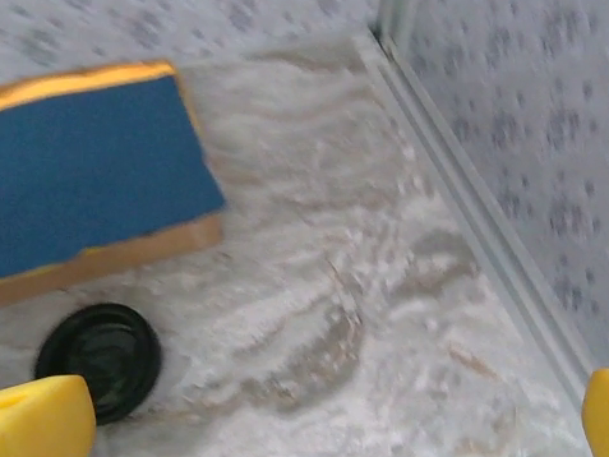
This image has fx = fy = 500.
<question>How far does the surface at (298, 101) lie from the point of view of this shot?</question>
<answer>about 57.8 centimeters</answer>
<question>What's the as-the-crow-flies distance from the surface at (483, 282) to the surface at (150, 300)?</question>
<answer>about 30.7 centimeters</answer>
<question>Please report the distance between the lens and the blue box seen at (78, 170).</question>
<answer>about 45.3 centimeters</answer>
